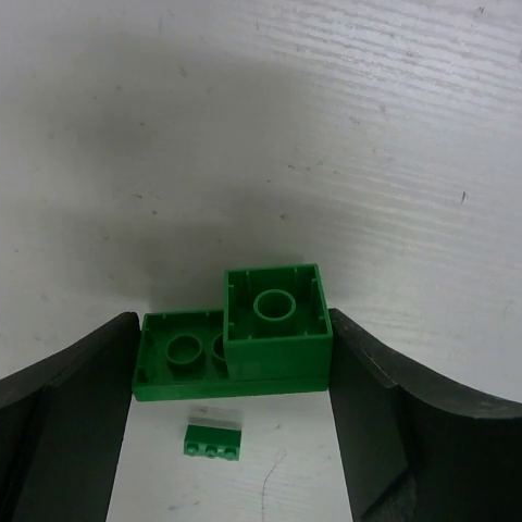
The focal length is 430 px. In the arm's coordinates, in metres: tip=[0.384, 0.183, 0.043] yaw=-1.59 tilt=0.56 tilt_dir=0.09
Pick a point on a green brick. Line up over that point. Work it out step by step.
Green brick: at (277, 325)
Going straight down, the gripper lands at: (231, 319)
Error right in the picture ≈ 0.016 m
Error up in the picture ≈ 0.007 m
Picture right, in the arm's axes = (cos(yaw), sin(yaw)) = (cos(-1.59), sin(-1.59)) = (-0.019, -1.000)
Picture up, in the arm's axes = (-sin(yaw), cos(yaw)) = (1.000, -0.019)
Move = error right × picture right + error up × picture up = 0.016 × (-0.019, -1.000) + 0.007 × (1.000, -0.019) = (0.007, -0.016) m
New position = tip + move = (0.384, 0.183) + (0.007, -0.016) = (0.391, 0.167) m
Distance to move = √(0.007² + (-0.016)²) = 0.017 m
Already lined up (within 0.02 m)? 0.017 < 0.02, so yes
